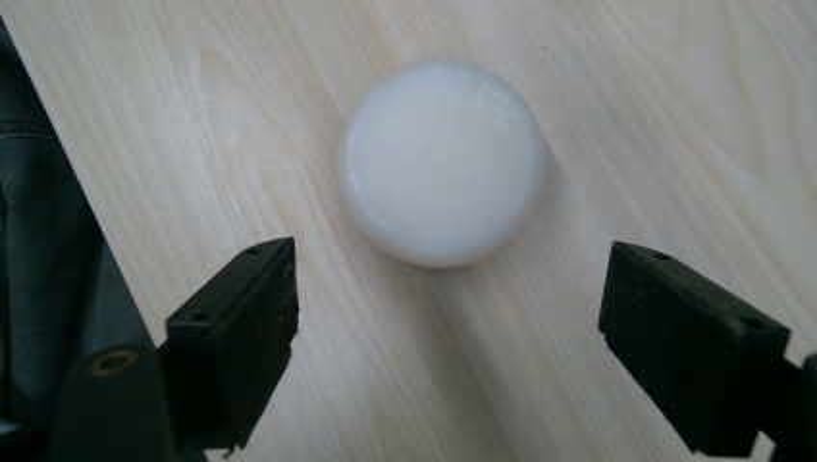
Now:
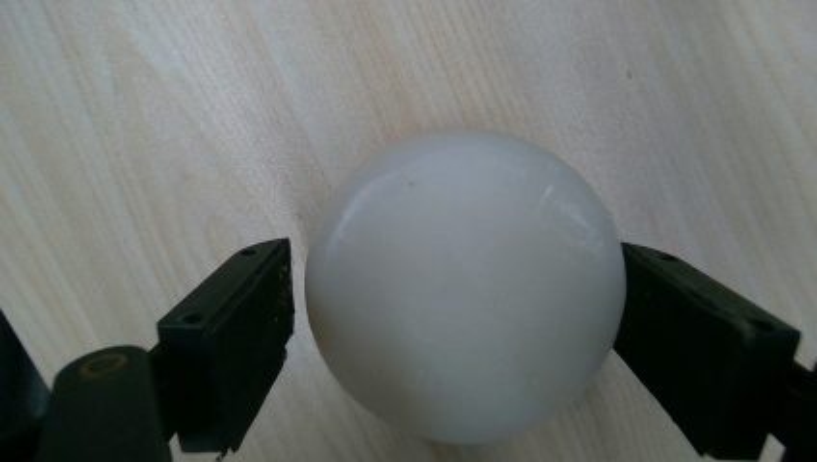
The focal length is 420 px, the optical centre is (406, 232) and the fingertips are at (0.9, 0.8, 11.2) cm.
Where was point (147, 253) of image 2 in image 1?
[218, 189]
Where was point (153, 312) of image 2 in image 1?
[226, 252]
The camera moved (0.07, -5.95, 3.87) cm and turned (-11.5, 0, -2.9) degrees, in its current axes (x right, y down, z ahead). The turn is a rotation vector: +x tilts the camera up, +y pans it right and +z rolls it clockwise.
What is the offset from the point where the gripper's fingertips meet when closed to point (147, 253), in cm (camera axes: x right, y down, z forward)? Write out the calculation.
In image 1: (218, 189)
Lens distortion: small
With the camera's turn undone = (218, 189) rotated by (11.5, 0, 2.9) degrees = (214, 91)
Shift in y = 91 - 253 = -162 px
Pixels from centre = 91 - 232 = -141 px
Depth = (focal length * move down - pixels from centre * move ahead) / shift = (420 * (-5.95) - (-141) * 3.87) / (-162) = (-2499 - (-545.67)) / (-162) = -1953.33 / (-162) = 12.1 cm
Right of the camera = (x - centre x) * depth / focal length = (147 - 406) * 12.1 / 420 = -7.5 cm
Down from the camera = (y - centre y) * depth / focal length = (253 - 232) * 12.1 / 420 = 0.6 cm
Offset = (right, down, depth) - fingertips = (-7.5, 0.6, 12.1) - (0.9, 0.8, 11.2) = (-8.4, -0.2, 0.9) cm
Between the fingers? no
